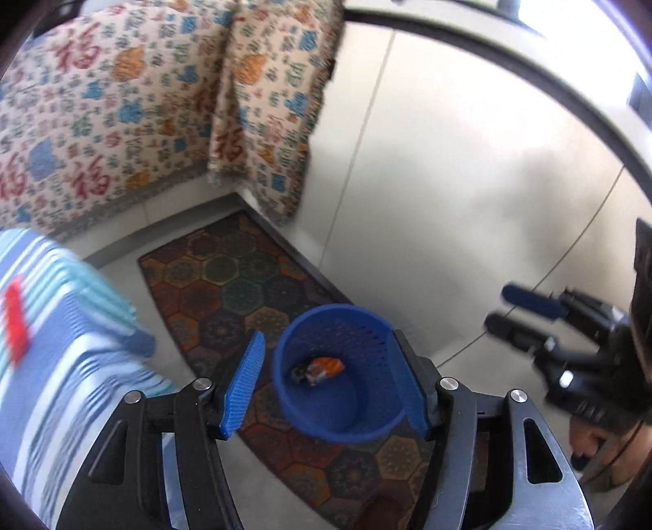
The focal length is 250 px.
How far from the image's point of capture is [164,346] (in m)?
0.52

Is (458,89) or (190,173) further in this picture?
(190,173)

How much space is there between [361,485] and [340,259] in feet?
1.79

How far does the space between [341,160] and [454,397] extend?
1.566 ft

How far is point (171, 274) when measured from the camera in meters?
0.67

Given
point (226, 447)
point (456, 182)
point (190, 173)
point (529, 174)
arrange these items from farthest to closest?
point (190, 173)
point (226, 447)
point (456, 182)
point (529, 174)

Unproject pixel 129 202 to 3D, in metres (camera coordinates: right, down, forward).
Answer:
(-0.535, -0.189, 0.522)

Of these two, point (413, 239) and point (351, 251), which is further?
point (351, 251)

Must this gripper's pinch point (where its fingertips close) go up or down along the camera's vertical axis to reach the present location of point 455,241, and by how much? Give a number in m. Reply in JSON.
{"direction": "up", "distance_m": 0.082}

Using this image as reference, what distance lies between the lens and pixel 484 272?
0.35m

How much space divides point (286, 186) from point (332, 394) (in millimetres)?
495

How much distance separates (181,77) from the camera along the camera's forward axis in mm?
394

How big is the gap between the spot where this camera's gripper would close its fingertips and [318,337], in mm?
377

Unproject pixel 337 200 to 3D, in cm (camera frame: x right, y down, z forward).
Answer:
(2.9, -14.8, 52.0)

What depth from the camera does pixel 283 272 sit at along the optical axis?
0.76 metres

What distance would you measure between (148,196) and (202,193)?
192 mm

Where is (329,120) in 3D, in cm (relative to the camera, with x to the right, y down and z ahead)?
(1.0, -29.6, 43.5)

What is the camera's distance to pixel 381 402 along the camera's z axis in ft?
1.44

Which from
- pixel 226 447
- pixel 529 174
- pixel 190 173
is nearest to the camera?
pixel 529 174

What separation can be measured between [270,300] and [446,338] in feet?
1.53

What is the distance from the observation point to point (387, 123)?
35.7 centimetres

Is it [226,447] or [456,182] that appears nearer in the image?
[456,182]

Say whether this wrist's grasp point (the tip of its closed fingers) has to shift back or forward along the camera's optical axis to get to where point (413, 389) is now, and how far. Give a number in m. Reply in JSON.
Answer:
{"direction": "back", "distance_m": 0.058}

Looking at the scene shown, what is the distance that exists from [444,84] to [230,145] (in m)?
0.55

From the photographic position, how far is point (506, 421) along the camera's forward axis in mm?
50

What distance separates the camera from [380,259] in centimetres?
50.6

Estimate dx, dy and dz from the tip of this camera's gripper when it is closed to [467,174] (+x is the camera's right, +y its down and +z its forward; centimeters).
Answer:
(21.0, -17.5, 17.5)
